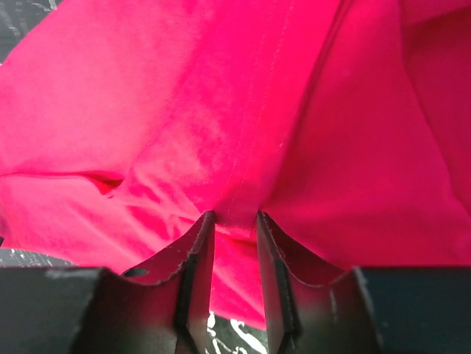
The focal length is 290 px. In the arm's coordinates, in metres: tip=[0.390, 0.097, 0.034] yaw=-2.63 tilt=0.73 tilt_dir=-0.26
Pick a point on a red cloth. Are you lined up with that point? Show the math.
Red cloth: pixel (195, 102)
Where the gripper would land if lowered straight down: (236, 216)
Error right in the image ≈ -0.029 m
Error up in the image ≈ 0.055 m
Image right, in the arm's axes = (cos(yaw), sin(yaw)) = (cos(-2.63), sin(-2.63)) = (-0.872, -0.490)
Image up, in the arm's axes = (-sin(yaw), cos(yaw)) = (0.490, -0.872)
Move = error right × image right + error up × image up = -0.029 × (-0.872, -0.490) + 0.055 × (0.490, -0.872) = (0.052, -0.034) m
Goal = tip + move = (0.390, 0.097) + (0.052, -0.034) = (0.442, 0.063) m
Length of the move = √(0.052² + (-0.034)²) = 0.062 m
Lined up (within 0.02 m)? 0.062 ≥ 0.02, so no
